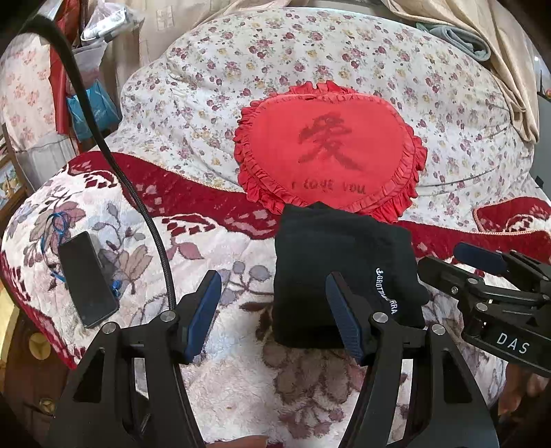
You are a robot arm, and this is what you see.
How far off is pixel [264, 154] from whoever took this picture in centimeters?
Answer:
I'd estimate 39.5 centimetres.
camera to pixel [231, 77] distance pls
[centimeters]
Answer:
I'd estimate 49.2 centimetres.
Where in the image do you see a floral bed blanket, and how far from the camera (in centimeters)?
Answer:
[220, 361], 19.5 centimetres
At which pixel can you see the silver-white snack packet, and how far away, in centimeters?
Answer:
No silver-white snack packet in view, so I can't say.
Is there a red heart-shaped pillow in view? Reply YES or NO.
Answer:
YES
